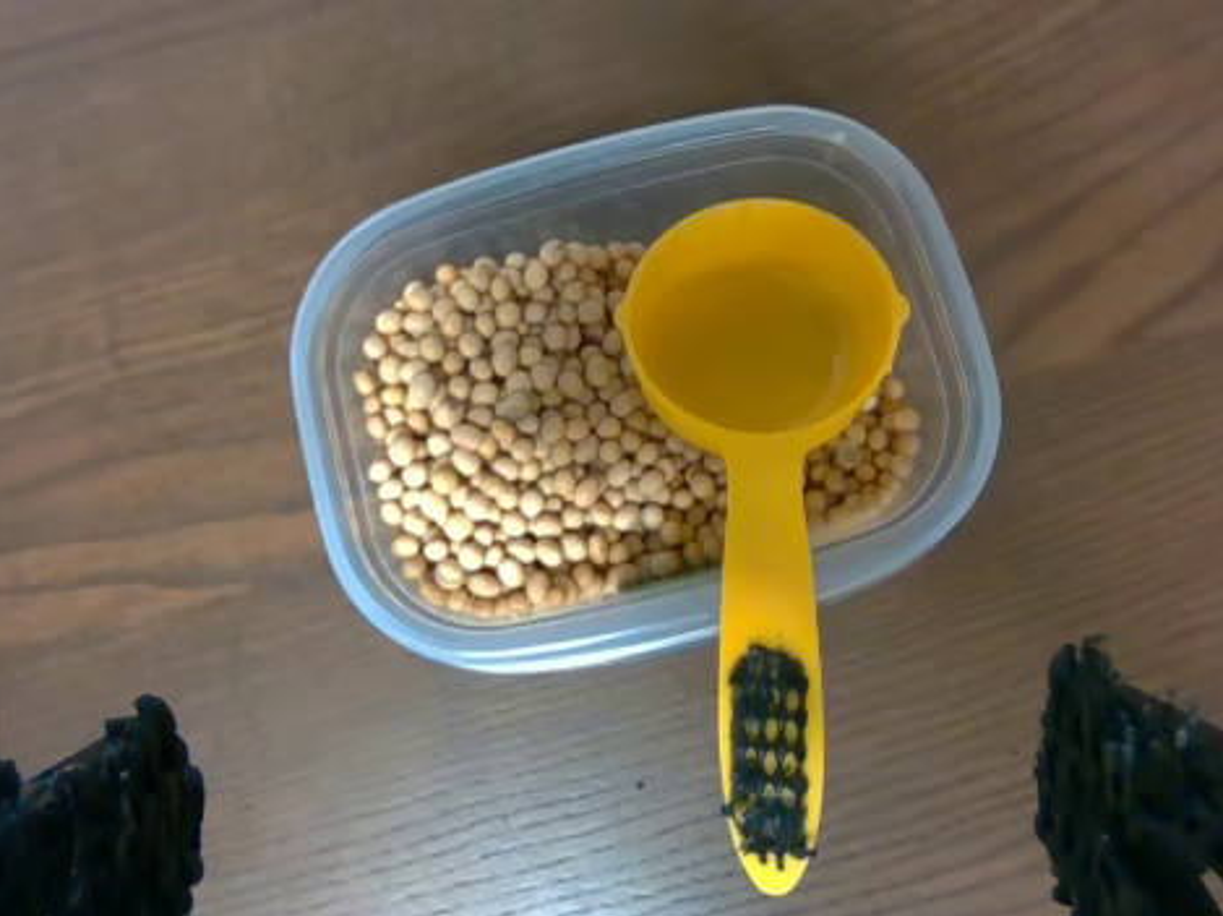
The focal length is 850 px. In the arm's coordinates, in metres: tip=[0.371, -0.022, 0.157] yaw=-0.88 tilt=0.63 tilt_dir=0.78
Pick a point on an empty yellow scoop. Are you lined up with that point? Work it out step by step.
Empty yellow scoop: pixel (757, 392)
Where the gripper would land if lowered straight down: (626, 687)
Gap right in the picture ≈ 0.033 m
Gap up in the picture ≈ 0.074 m
Picture right, in the arm's axes = (cos(yaw), sin(yaw)) = (cos(-0.88), sin(-0.88)) = (0.637, -0.771)
Picture up, in the arm's axes = (-sin(yaw), cos(yaw)) = (0.771, 0.637)
Move = gap right × picture right + gap up × picture up = 0.033 × (0.637, -0.771) + 0.074 × (0.771, 0.637) = (0.078, 0.022) m
Target = tip + move = (0.371, -0.022) + (0.078, 0.022) = (0.449, 0.000) m
Length of the move = √(0.078² + 0.022²) = 0.081 m
Lined up (within 0.02 m)? 0.081 ≥ 0.02, so no
